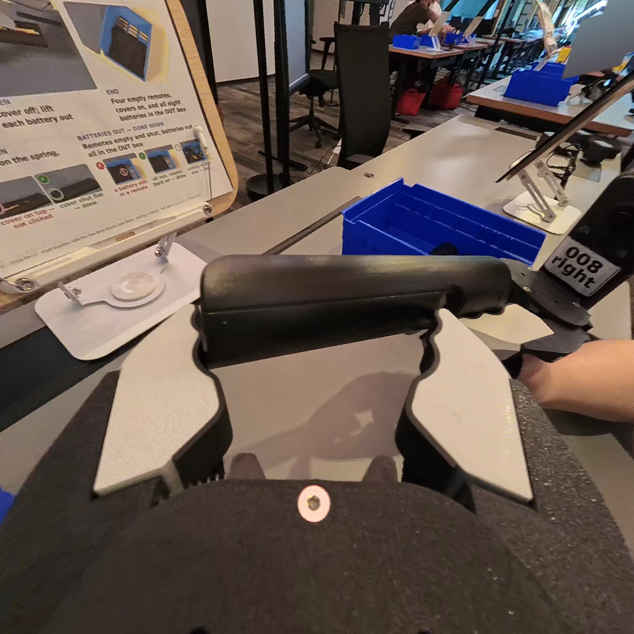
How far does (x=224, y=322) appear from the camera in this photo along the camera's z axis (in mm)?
89

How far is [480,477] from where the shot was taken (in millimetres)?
58

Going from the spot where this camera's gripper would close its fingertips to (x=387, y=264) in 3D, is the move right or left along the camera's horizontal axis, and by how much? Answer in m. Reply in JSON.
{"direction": "right", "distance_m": 0.033}

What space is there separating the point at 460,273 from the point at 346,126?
4.245 ft

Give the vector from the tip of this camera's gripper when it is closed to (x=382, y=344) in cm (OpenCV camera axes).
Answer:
(9.9, 4.9, 25.5)

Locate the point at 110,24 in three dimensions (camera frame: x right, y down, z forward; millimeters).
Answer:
(-189, -268, 244)

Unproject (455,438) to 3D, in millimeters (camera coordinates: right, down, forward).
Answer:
(34, 30, 65)

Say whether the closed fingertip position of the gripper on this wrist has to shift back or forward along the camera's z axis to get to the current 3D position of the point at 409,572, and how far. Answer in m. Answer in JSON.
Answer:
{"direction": "back", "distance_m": 0.103}

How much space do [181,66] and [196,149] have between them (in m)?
0.078

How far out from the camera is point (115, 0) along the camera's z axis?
0.242 meters

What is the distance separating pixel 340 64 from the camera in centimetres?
103.7

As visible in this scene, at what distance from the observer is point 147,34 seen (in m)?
0.265

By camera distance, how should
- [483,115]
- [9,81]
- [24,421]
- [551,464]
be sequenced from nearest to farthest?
1. [551,464]
2. [9,81]
3. [24,421]
4. [483,115]

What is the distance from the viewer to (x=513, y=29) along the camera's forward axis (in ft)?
15.169

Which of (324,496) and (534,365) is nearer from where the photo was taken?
(324,496)

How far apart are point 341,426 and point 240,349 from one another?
25.7cm

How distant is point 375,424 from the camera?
322mm

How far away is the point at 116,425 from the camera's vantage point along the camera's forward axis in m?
0.066

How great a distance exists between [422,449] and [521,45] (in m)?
7.539

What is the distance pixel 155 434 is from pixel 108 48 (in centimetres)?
36.7

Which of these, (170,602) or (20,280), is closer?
(170,602)

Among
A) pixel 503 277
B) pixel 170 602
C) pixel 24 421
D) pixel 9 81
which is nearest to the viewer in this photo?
pixel 170 602

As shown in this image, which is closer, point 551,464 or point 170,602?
point 170,602

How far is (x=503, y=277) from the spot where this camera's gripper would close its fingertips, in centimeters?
11.2

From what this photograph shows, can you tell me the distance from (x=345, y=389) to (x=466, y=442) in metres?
0.290

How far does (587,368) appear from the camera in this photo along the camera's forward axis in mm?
273

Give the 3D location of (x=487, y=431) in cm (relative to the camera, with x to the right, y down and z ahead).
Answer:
(4.3, 2.9, 6.7)
